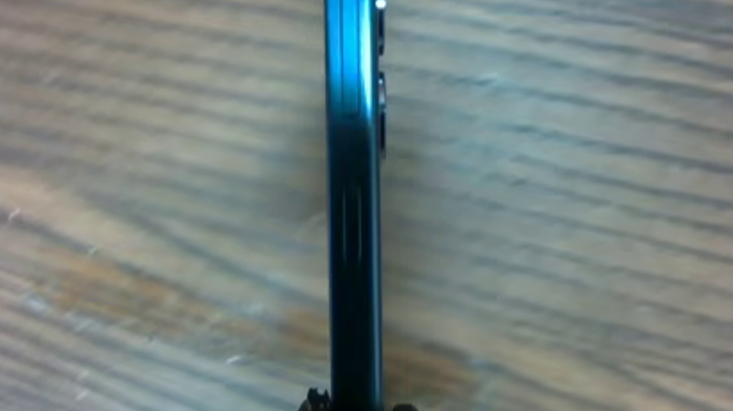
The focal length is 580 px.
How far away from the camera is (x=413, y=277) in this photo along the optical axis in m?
0.159

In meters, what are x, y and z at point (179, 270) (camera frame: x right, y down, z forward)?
(-0.051, 0.018, 0.160)

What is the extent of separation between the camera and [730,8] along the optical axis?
6.09 inches

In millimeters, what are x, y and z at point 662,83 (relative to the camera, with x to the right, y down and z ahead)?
(80, -33, 156)

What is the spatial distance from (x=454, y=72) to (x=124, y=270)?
106 mm

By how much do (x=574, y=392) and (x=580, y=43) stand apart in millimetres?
96

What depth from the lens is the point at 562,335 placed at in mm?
158

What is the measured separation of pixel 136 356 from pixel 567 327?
12.0 cm

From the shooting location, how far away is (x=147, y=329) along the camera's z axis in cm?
16.1

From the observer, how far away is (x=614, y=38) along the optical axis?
15.6cm

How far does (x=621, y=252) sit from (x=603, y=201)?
0.015 metres

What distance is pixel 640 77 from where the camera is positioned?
15.6 cm

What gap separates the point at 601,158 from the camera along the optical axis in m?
0.157

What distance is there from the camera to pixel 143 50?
6.25 inches

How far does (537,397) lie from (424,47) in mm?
101

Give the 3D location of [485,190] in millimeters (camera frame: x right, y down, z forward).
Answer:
(32, -4, 158)

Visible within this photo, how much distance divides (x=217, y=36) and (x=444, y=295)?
9.4cm

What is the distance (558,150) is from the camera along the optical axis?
15.7cm
